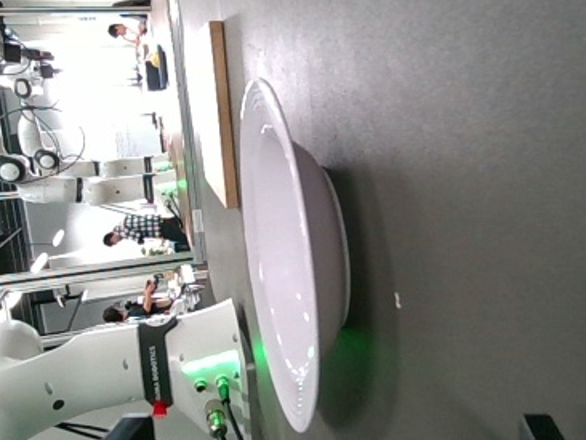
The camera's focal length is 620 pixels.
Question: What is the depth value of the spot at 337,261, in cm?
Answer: 32.7 cm

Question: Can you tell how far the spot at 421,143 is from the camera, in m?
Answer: 0.239 m

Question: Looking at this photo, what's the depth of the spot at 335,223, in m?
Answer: 0.333 m

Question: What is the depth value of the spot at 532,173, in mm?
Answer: 170 mm

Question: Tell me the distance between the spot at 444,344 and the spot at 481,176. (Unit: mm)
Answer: 77 mm

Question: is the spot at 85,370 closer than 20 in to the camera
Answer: Nope

